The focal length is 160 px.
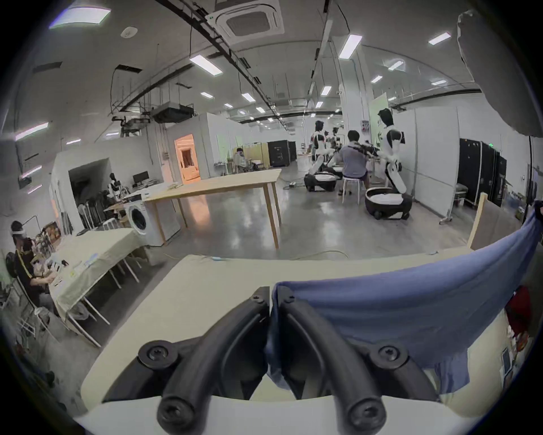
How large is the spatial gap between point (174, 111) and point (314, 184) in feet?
18.78

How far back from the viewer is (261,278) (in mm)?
729

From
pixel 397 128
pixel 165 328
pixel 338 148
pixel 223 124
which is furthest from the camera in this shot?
pixel 223 124

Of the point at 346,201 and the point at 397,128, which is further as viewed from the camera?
the point at 346,201

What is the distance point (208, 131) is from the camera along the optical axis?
18.326 feet

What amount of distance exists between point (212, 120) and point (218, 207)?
469.6cm

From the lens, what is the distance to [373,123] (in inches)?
134.41

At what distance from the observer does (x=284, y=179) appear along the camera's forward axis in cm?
492.6

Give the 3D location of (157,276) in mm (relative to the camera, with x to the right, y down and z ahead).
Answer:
(-1252, 644, 1399)

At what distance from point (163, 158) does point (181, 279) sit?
7248 millimetres

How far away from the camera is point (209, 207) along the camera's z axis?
11.839 feet

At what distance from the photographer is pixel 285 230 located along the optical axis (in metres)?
2.12

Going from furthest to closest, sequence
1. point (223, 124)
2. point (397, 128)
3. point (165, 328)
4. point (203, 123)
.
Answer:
point (223, 124) → point (203, 123) → point (397, 128) → point (165, 328)

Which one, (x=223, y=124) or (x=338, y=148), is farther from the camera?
(x=223, y=124)

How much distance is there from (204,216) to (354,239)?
2701 millimetres

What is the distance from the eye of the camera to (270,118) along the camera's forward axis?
6.51 metres

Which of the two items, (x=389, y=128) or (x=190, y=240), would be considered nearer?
(x=389, y=128)

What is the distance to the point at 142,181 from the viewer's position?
5151 mm

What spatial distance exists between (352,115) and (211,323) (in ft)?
19.61

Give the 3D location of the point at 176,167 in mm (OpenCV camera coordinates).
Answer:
(-4422, -2319, 6374)

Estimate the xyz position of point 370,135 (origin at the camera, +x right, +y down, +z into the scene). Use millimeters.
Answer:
(3168, -2634, 4076)

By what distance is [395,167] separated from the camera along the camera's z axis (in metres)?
1.70

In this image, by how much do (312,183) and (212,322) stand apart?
321.4cm
